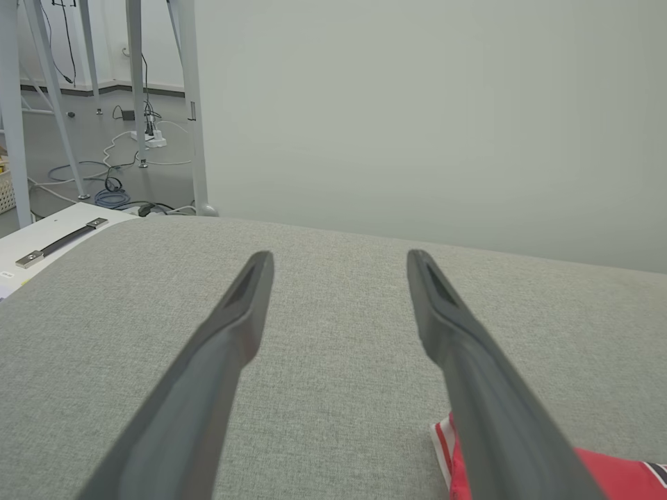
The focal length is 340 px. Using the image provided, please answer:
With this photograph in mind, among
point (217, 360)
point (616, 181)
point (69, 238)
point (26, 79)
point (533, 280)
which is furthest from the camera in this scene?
point (26, 79)

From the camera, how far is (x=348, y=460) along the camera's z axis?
21.5 cm

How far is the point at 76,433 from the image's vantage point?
0.211 m

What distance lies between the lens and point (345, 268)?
38.1cm

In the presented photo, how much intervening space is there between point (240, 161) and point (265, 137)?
7.5 centimetres

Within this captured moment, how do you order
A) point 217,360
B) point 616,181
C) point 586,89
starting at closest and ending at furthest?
point 217,360 → point 586,89 → point 616,181

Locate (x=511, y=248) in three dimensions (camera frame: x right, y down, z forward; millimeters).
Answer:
(368, -3, 706)

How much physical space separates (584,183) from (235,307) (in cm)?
73.5

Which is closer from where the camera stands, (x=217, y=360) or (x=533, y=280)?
(x=217, y=360)

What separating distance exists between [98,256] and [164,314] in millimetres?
147

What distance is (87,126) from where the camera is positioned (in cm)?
193.0

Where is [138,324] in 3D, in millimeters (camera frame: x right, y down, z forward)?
(-168, 64, 288)

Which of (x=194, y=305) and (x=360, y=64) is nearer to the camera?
(x=194, y=305)

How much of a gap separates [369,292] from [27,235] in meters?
0.786

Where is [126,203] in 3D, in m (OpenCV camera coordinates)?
(-0.735, -0.165, 1.168)

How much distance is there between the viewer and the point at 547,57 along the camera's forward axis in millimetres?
517

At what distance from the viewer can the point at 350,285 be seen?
35.7cm

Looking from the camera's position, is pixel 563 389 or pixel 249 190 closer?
pixel 563 389

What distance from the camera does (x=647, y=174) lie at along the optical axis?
595mm

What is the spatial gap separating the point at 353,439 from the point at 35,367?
9.64 inches

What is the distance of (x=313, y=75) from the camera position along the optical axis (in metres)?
0.567

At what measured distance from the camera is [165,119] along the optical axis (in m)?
2.216

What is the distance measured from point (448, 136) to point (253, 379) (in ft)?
1.733
